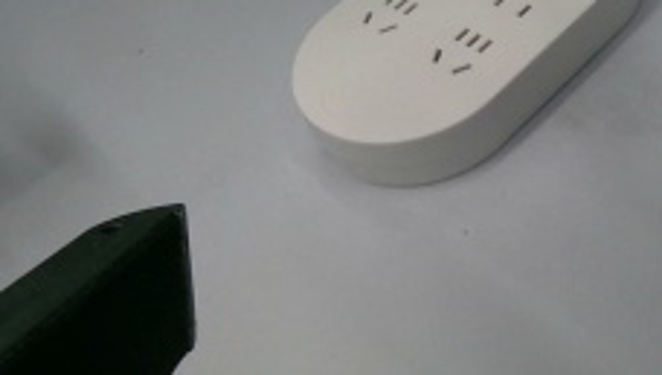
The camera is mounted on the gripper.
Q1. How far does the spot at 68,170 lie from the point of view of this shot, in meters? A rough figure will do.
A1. About 0.34 m

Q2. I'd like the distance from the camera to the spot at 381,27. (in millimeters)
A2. About 270 mm

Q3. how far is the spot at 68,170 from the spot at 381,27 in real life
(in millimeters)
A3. About 175 mm

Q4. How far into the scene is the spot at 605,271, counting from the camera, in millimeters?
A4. About 205 mm

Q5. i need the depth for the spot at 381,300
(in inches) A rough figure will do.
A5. About 9 in

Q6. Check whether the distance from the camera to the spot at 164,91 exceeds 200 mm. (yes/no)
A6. Yes

